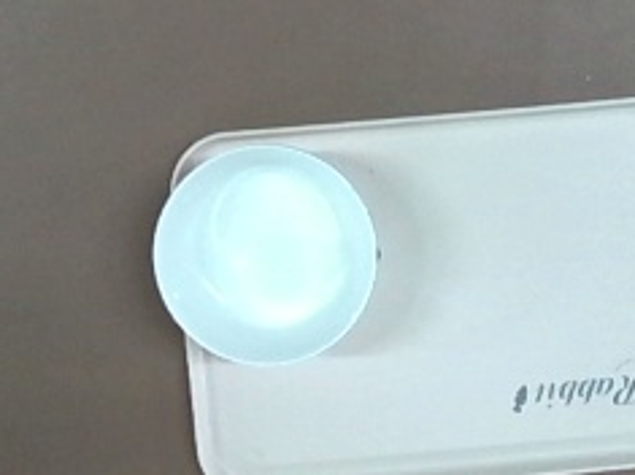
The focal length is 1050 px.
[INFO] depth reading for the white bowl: 59 cm
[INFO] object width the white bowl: 12 cm
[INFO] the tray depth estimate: 62 cm
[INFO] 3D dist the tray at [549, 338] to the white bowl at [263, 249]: 18 cm
